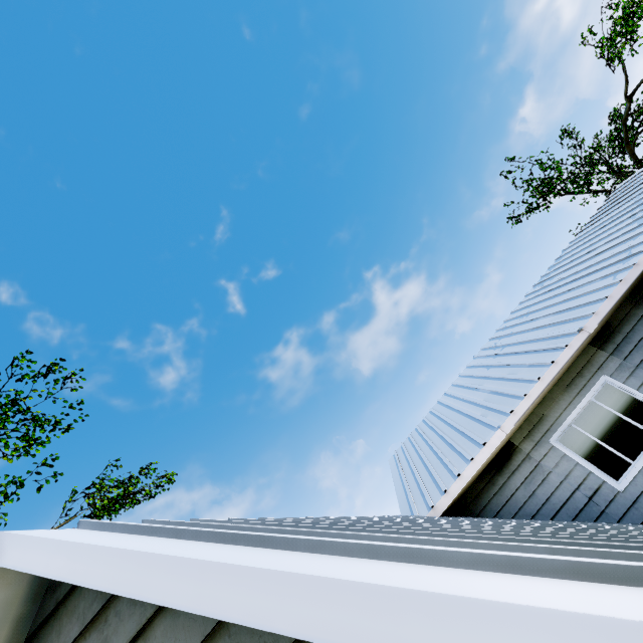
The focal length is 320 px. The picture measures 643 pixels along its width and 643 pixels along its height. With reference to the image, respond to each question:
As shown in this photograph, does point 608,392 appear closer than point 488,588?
No

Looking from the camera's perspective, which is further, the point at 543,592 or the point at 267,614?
the point at 267,614

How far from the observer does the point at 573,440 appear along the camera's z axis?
7176 millimetres

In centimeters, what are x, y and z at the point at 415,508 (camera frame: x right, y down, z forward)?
(233, 465, 798)

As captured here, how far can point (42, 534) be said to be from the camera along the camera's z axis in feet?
5.64

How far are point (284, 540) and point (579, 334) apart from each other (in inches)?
340

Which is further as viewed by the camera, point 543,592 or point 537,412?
point 537,412

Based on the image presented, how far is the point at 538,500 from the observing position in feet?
22.9

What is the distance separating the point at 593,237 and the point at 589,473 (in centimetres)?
889

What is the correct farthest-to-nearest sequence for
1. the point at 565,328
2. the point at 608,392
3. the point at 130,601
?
the point at 565,328 > the point at 608,392 > the point at 130,601

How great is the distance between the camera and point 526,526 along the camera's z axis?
3.22 meters

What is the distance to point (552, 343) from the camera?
8.29 meters

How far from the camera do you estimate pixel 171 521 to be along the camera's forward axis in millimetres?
2379

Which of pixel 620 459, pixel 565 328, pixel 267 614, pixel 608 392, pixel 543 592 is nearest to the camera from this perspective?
pixel 543 592

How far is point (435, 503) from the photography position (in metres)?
7.41

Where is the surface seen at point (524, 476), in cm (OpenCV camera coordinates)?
(460, 351, 727)

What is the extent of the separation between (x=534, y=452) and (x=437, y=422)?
4404mm

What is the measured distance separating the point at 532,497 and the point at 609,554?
7408mm

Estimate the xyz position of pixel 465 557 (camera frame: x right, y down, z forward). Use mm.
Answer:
(488, 797, 1088)

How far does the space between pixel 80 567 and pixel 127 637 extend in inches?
16.0

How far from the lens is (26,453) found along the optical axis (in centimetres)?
930

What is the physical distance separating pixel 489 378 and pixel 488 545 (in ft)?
33.2

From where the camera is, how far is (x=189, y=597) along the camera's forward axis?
1.07 metres
